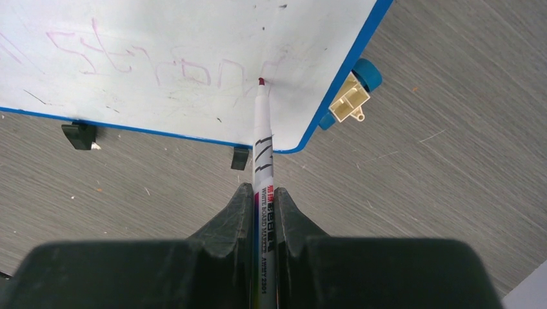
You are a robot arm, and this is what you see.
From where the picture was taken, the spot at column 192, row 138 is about 0.247 meters away.
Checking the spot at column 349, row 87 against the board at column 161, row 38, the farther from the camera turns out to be the spot at column 349, row 87.
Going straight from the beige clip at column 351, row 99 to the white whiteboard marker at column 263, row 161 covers 0.127 meters.
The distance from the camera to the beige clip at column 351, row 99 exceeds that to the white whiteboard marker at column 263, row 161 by 0.094 meters.
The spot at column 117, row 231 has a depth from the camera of 0.299 meters.
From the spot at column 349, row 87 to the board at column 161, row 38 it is 0.142 meters.
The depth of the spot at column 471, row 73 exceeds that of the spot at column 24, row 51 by 0.105 meters.
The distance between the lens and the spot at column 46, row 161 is 0.271 meters.
